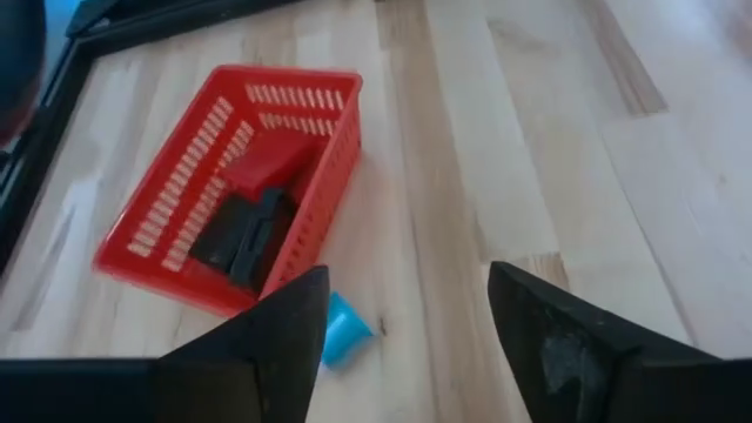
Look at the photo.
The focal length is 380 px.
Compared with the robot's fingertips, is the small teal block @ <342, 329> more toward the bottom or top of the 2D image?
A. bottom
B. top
A.
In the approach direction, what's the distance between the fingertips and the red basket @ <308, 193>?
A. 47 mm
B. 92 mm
B.
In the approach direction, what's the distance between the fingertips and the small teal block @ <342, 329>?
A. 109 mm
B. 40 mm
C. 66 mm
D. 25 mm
C.
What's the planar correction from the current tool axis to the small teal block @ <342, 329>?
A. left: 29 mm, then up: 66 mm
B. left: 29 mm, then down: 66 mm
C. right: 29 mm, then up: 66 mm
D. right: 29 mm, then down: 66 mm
B.
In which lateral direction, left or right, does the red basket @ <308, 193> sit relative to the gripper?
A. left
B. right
A.
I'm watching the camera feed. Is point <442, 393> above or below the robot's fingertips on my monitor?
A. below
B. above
A.
